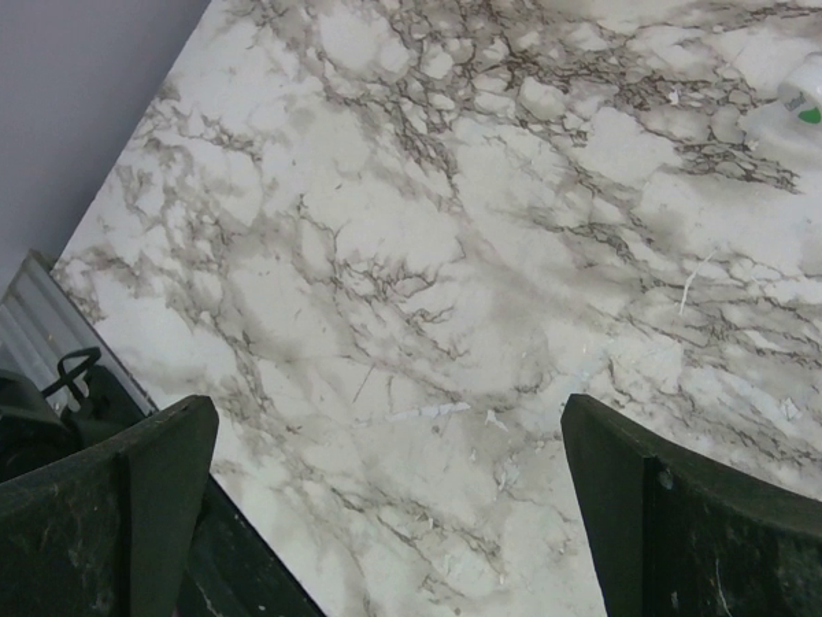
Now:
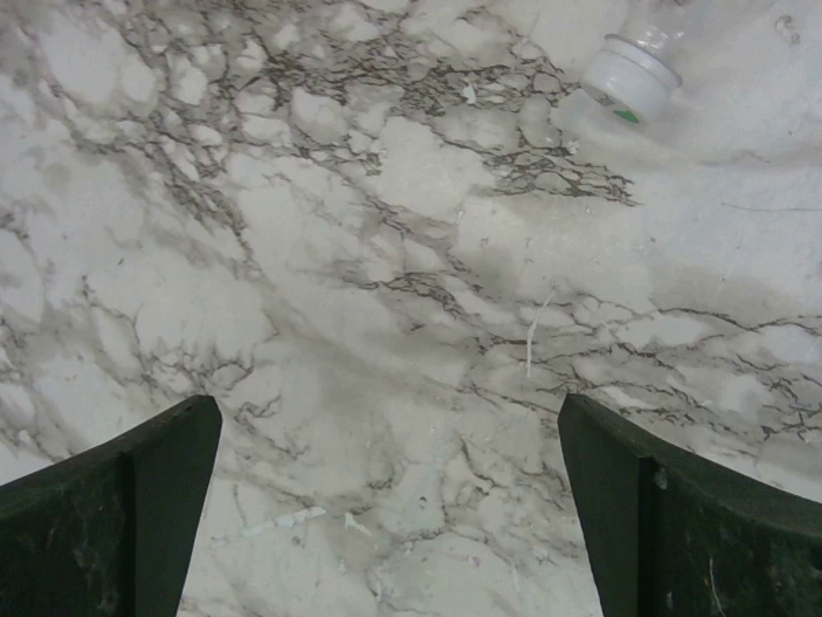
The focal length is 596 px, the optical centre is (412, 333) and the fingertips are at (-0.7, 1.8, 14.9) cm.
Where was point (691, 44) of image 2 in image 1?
out of view
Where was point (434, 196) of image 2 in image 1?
[627, 168]
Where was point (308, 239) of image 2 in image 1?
[511, 188]
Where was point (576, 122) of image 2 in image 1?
[759, 128]
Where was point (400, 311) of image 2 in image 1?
[578, 252]
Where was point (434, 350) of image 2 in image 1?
[601, 285]
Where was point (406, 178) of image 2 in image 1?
[606, 152]
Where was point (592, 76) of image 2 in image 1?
[794, 79]
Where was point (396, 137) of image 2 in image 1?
[604, 122]
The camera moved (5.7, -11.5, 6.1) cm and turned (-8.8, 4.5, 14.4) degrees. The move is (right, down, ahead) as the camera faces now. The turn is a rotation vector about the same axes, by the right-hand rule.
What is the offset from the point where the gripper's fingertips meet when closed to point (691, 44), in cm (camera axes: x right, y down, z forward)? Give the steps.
Same point in image 1: out of view, so can't triangulate
Estimated depth ≈ 23.9 cm
Right of the camera ≈ 11.3 cm
Down from the camera ≈ -11.7 cm
Offset = (right, down, depth) - fingertips = (11.3, -11.7, 23.9) - (-0.7, 1.8, 14.9) = (12.0, -13.5, 9.0) cm
Would the fingertips close on that exact spot? no
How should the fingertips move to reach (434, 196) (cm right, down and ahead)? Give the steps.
Same point in image 1: (627, 168)
Lens distortion: small
Without the rotation = (627, 168) rotated by (8.8, -4.5, -14.4) degrees = (527, 24)
Parallax in y = 24 - 196 = -172 px
Pixels from centre = 24 - 333 = -309 px
Depth = (focal length · move down - pixels from centre · move ahead) / parallax = (596 · (-11.5) - (-309) · 6.1) / (-172) = (-6854 - (-1884.9)) / (-172) = -4969.1 / (-172) = 28.9 cm
Right of the camera = (x - centre x) · depth / focal length = (434 - 412) · 28.9 / 596 = 1.1 cm
Down from the camera = (y - centre y) · depth / focal length = (196 - 333) · 28.9 / 596 = -6.6 cm
Offset = (right, down, depth) - fingertips = (1.1, -6.6, 28.9) - (-0.7, 1.8, 14.9) = (1.8, -8.4, 14.0) cm
Would the fingertips close on that exact spot? no
